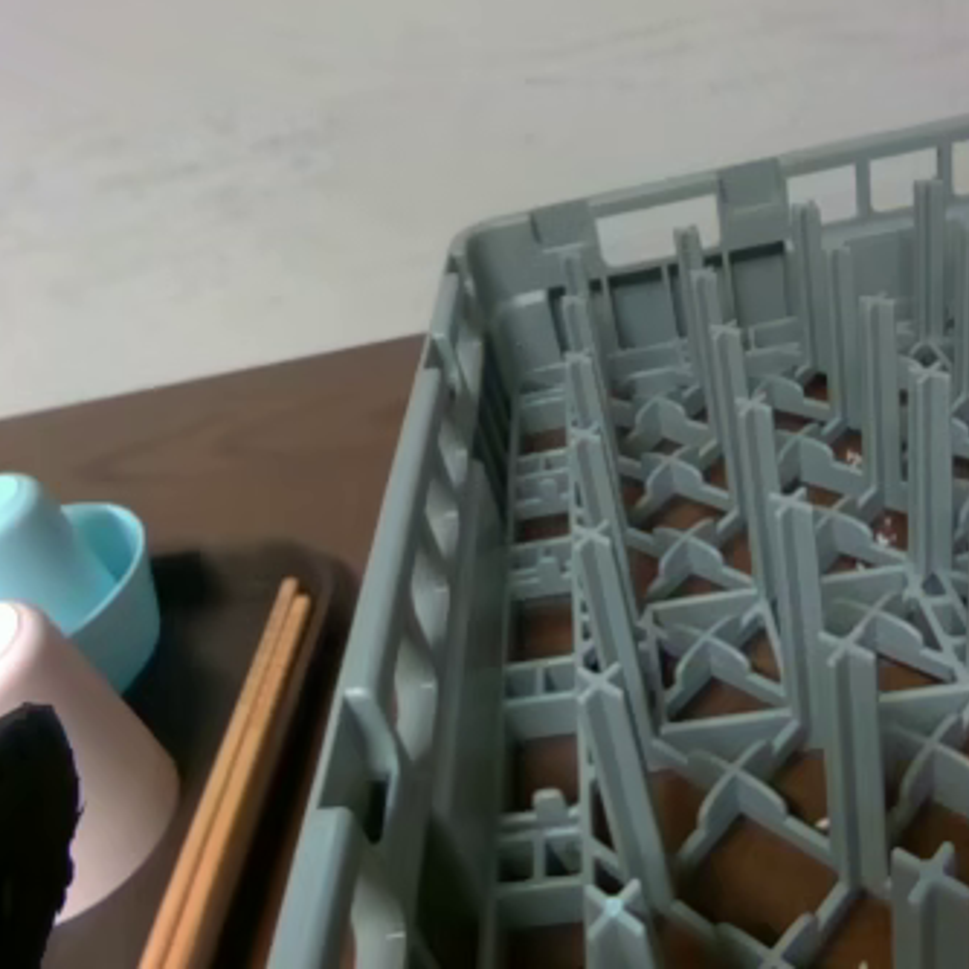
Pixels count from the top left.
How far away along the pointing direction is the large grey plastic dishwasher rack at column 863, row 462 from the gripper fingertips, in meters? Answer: 0.270m.
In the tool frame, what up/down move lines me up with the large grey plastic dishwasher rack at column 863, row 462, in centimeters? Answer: Down 9.3cm.
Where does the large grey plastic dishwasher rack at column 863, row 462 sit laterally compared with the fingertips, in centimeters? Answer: Right 13.8cm.
